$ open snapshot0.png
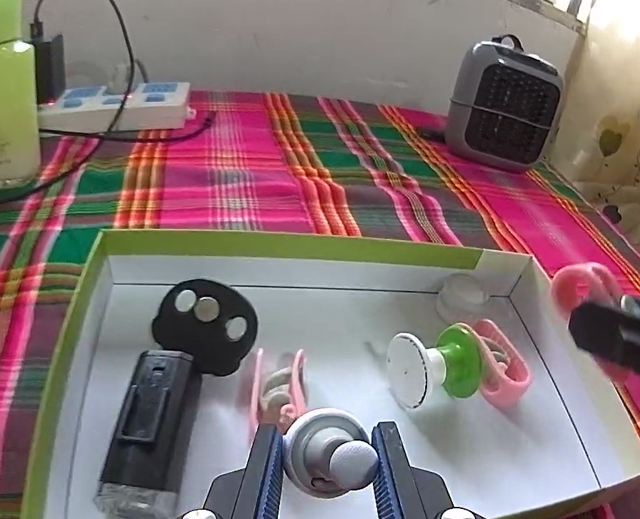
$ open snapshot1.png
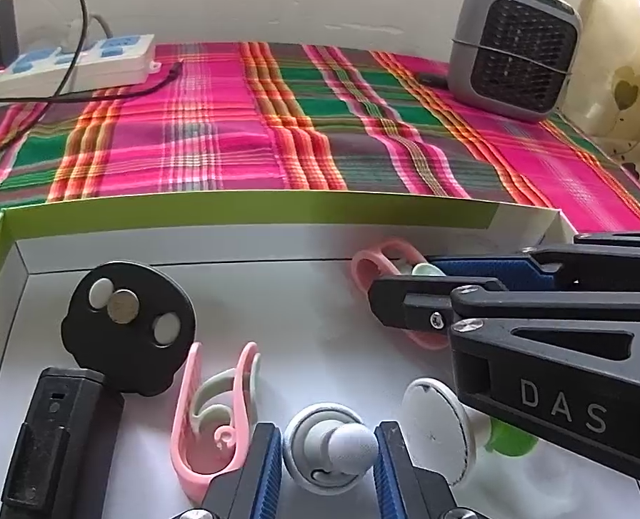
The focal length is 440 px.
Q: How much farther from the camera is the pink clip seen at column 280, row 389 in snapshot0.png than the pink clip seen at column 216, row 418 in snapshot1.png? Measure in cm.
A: 5.6
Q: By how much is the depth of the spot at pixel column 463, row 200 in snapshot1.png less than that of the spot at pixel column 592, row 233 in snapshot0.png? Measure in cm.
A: 21.1
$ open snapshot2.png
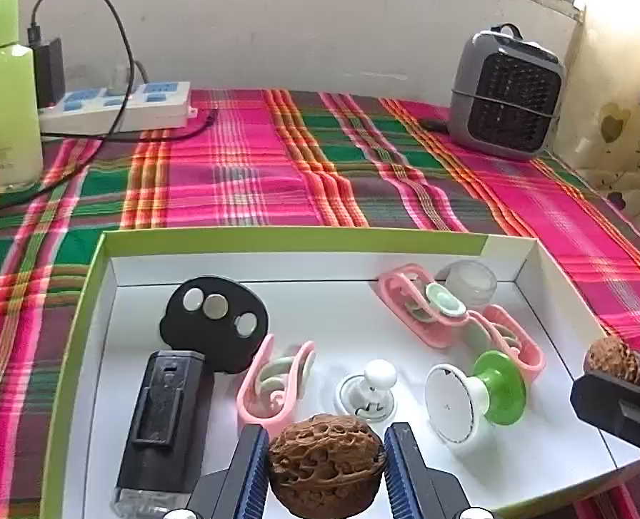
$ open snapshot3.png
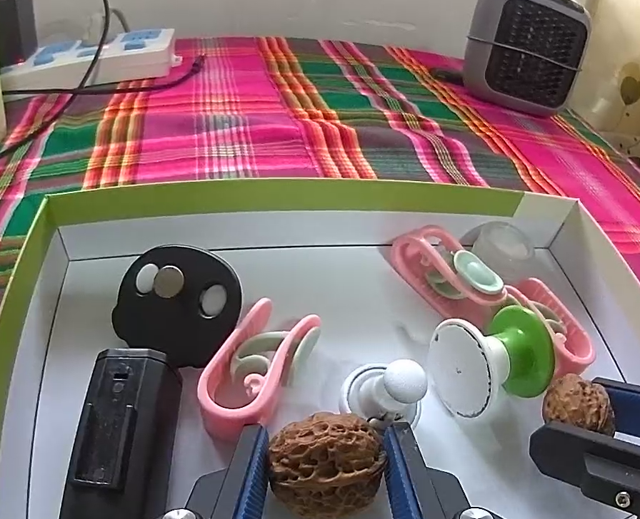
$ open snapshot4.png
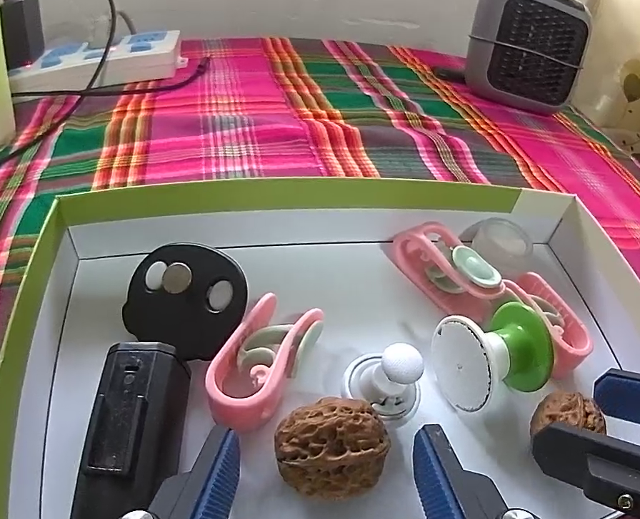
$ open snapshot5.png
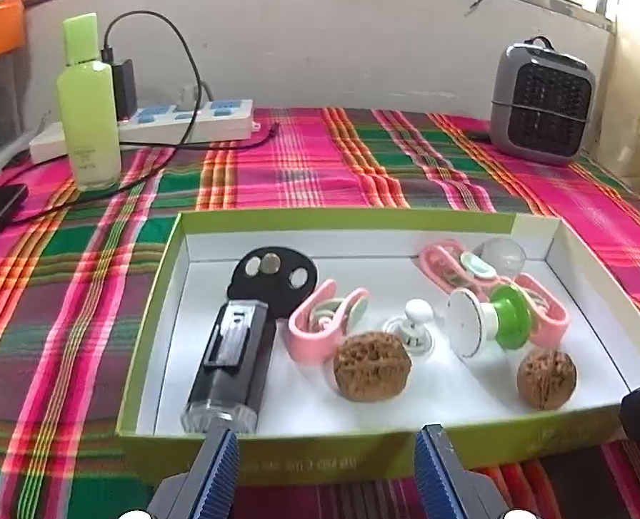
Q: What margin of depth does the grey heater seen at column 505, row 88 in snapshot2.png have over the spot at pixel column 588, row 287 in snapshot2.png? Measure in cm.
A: 11.5
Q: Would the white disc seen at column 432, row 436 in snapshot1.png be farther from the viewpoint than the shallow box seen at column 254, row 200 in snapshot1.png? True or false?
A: false
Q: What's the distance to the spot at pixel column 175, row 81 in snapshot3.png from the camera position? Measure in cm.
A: 32.2
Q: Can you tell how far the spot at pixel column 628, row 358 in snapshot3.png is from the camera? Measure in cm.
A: 15.9
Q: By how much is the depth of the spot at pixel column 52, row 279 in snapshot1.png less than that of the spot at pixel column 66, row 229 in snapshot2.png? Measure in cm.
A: 9.1
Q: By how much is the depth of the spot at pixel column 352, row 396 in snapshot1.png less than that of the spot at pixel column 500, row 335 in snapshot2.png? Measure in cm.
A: 6.7
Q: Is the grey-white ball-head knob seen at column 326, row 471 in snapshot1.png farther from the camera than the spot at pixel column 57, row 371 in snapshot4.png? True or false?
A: false
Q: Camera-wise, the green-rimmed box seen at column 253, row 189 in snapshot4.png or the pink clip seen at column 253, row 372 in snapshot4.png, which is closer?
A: pink clip
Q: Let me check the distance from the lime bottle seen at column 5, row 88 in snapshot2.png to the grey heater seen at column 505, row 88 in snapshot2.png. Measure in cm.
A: 43.5
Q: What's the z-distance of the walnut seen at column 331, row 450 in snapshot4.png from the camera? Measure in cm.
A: 10.5
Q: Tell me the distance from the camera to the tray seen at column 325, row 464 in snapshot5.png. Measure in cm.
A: 14.0
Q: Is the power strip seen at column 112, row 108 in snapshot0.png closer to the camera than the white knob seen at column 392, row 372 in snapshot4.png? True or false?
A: false
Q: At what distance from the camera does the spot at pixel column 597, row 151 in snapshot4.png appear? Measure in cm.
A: 36.3
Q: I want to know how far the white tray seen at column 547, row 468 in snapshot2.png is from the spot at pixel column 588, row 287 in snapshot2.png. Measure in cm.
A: 16.9
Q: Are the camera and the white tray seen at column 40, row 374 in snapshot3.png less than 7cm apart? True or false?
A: false
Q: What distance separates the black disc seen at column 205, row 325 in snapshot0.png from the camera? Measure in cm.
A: 18.1
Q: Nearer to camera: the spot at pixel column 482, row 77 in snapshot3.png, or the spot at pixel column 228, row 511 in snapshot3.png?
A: spot at pixel column 228, row 511 in snapshot3.png
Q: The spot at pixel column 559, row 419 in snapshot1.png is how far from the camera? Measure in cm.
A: 6.5
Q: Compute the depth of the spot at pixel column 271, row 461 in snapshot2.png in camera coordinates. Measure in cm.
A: 10.1
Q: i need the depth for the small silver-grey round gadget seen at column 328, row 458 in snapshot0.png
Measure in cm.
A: 10.4
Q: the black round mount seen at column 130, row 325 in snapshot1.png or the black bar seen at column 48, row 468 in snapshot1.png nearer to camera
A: black bar
